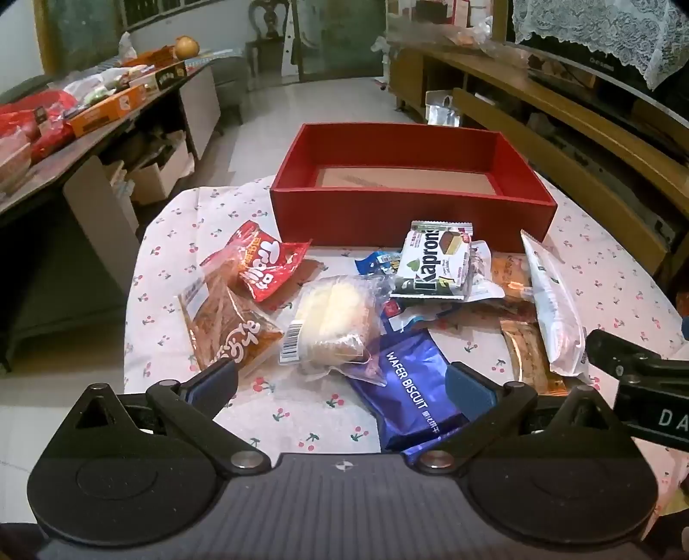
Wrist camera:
> Estimate how far the blue wafer biscuit pack at x=409, y=388 lies from the bread bun at x=332, y=319 in the physical scene.
Options: 0.144 m | 0.102 m | 0.072 m
0.072 m
> Please determine how far apart the red bag at x=263, y=267 and the long white packet at x=556, y=302 are.
Options: 0.260 m | 0.411 m | 0.165 m
0.260 m
> How much more remote from the camera is the dark side table at x=86, y=142 than the empty red box at x=405, y=211?
Options: 0.078 m | 0.167 m
0.078 m
> From this vantage point, how far off is the long white packet at x=556, y=302?
Options: 0.217 m | 0.425 m
0.217 m
> Depth to the blue wafer biscuit pack at x=409, y=388, please.
Options: 0.363 m | 0.213 m
0.213 m
